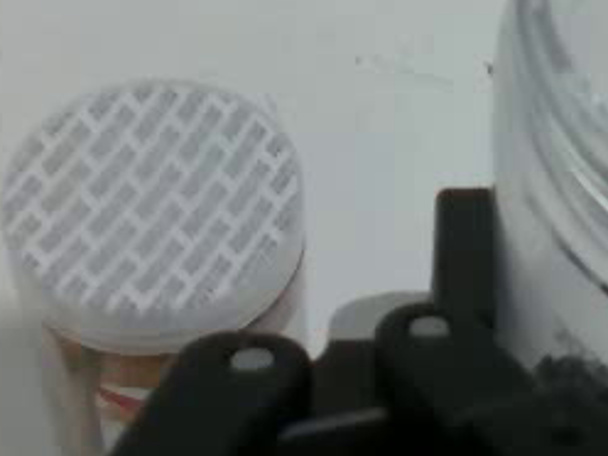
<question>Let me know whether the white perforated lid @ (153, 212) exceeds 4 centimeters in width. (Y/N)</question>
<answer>Y</answer>
